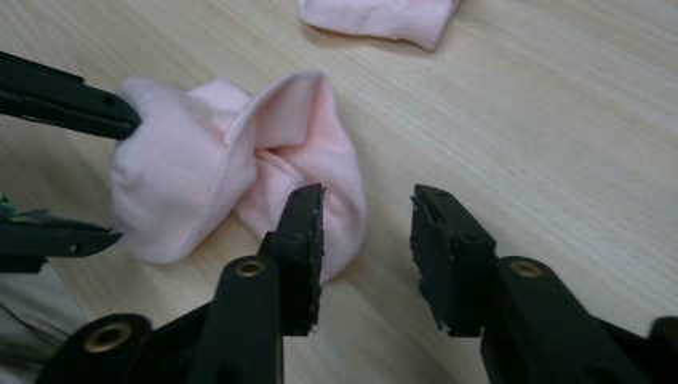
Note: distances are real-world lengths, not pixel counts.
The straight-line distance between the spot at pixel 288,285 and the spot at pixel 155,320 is 3 inches.
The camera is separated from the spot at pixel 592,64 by 5 inches.
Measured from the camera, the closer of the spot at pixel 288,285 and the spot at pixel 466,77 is the spot at pixel 288,285.
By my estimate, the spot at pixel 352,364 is 4 inches from the camera.
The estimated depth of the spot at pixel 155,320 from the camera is 5 inches.
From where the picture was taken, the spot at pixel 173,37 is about 7 inches away.
